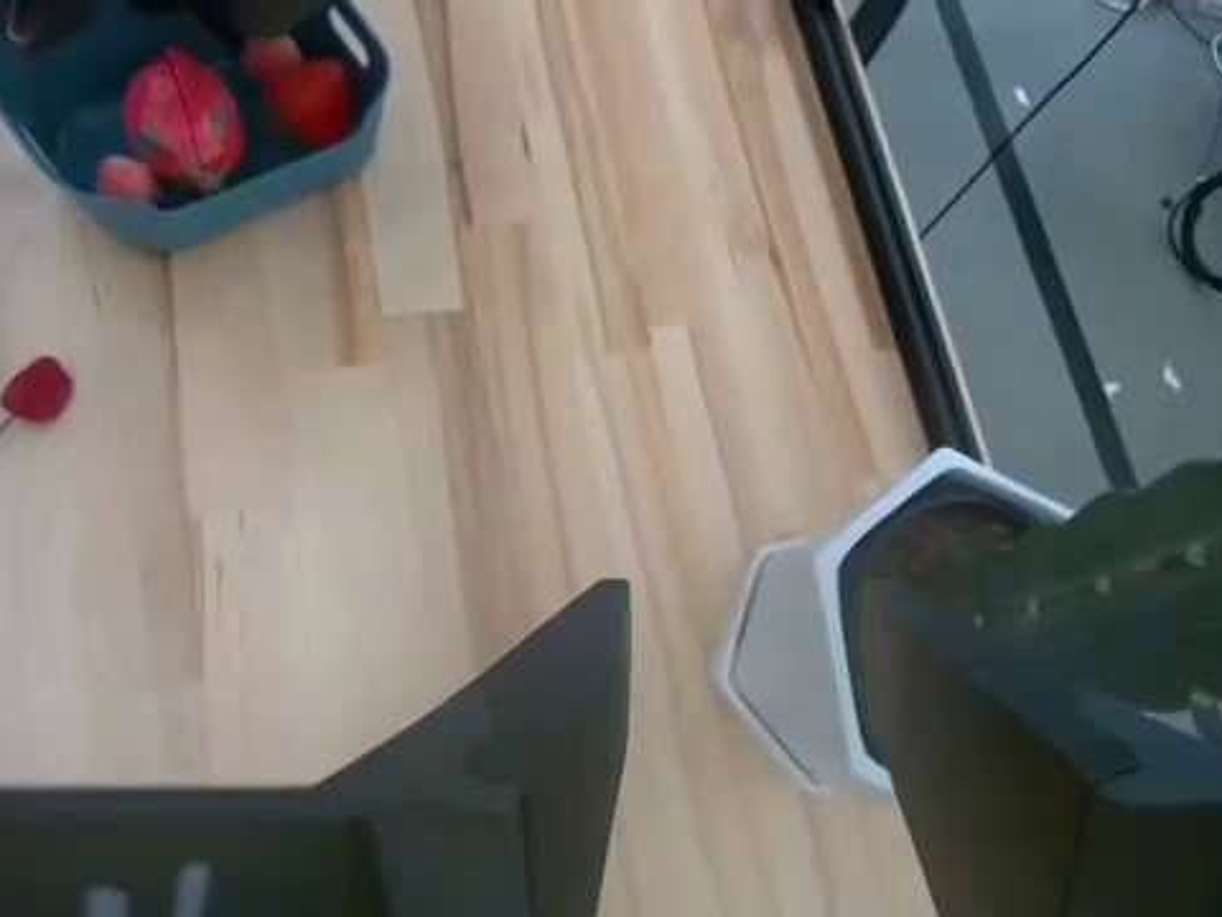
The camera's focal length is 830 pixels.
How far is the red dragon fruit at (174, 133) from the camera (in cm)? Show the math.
Physical size ≈ 5.0 cm
Edges: (145, 163), (222, 85)
Size in pixels = sqrt((222 - 145)^2 + (163 - 85)^2) = 110 px
Depth = focal length * physical size / size in pixels = 830 * 5.0 / 110 = 37.7 cm
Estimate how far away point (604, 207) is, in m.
0.47
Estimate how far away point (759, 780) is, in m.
0.41
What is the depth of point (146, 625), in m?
0.35
